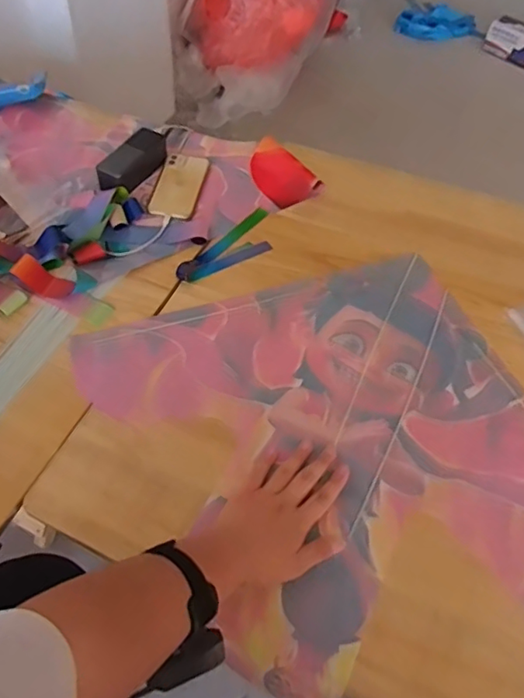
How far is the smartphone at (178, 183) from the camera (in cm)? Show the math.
Opposite edges: (190, 155), (167, 218)
Actual size across the line of sight ~ 11.3 cm
Size in the image = sqrt((190 - 167)**2 + (218 - 155)**2) = 67 px
Focal length ~ 580 px
Distance = focal length * actual size / size in the image = 580 * 11.3 / 67 = 97.8 cm
